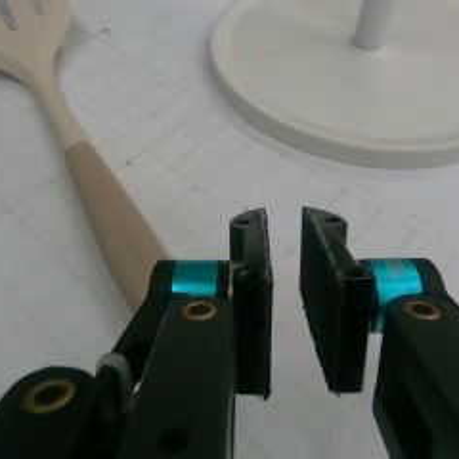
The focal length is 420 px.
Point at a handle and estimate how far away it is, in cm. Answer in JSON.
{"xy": [129, 245], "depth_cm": 17.8}
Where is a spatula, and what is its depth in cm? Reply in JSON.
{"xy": [14, 39], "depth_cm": 26.5}
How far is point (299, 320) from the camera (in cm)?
16.9
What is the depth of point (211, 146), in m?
0.229
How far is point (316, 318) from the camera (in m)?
0.091
